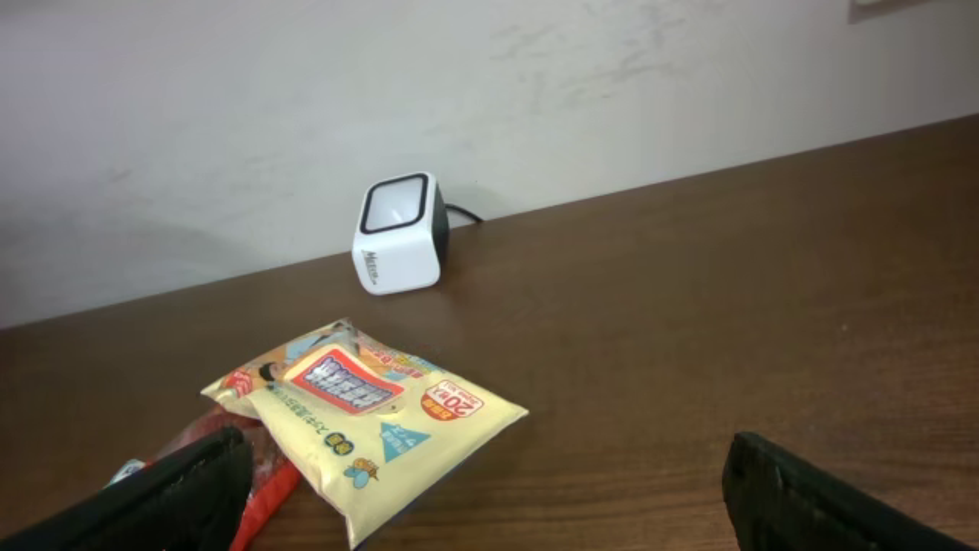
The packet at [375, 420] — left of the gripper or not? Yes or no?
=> Yes.
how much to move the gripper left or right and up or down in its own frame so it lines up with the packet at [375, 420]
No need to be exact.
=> The gripper should go 0.07 m left and 0.14 m down.
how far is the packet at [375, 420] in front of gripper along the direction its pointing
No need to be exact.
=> Around 0.17 m forward.
